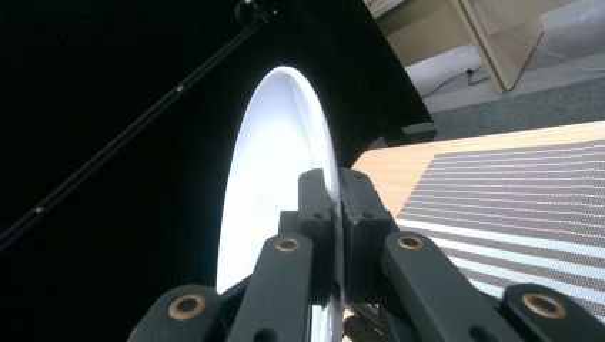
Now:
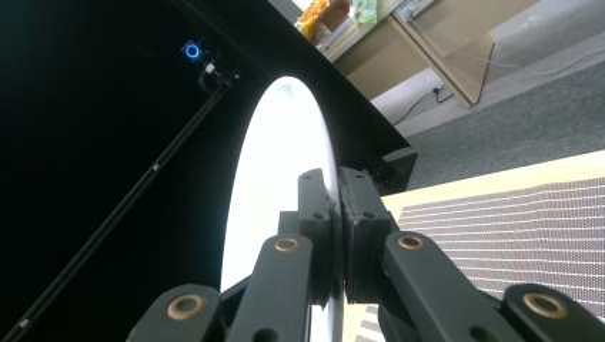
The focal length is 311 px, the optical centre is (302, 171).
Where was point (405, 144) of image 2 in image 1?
[428, 119]
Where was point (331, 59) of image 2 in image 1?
[375, 14]
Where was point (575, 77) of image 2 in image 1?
out of view
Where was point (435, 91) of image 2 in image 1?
[469, 73]
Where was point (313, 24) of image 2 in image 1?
out of view
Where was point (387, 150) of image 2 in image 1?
[408, 121]
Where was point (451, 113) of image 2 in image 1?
[481, 96]
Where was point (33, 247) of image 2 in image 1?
[54, 141]
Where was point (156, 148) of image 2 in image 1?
[182, 70]
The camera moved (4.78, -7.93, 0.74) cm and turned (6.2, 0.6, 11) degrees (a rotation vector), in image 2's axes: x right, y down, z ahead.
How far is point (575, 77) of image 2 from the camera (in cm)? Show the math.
Match in image 1: out of view, so can't triangulate
Depth by eye ≈ 123.8 cm
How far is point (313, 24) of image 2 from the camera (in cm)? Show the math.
Match in image 1: out of view, so can't triangulate
Depth by eye ≈ 180.3 cm
